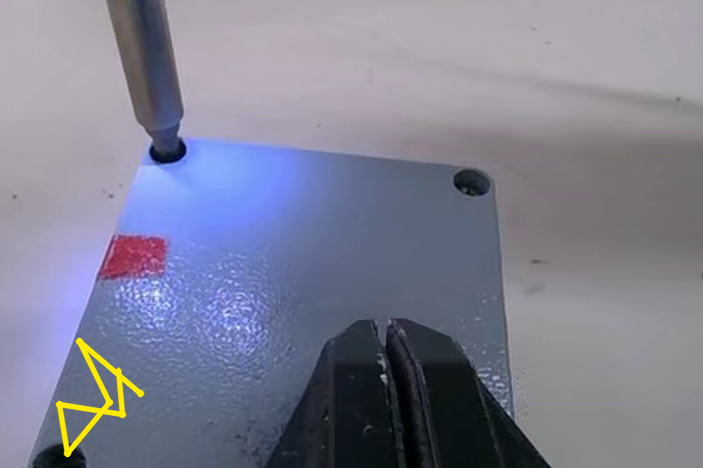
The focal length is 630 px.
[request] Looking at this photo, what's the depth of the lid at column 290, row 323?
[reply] 108 mm
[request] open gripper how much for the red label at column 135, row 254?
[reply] 11 mm
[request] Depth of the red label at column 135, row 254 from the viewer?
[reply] 114 mm
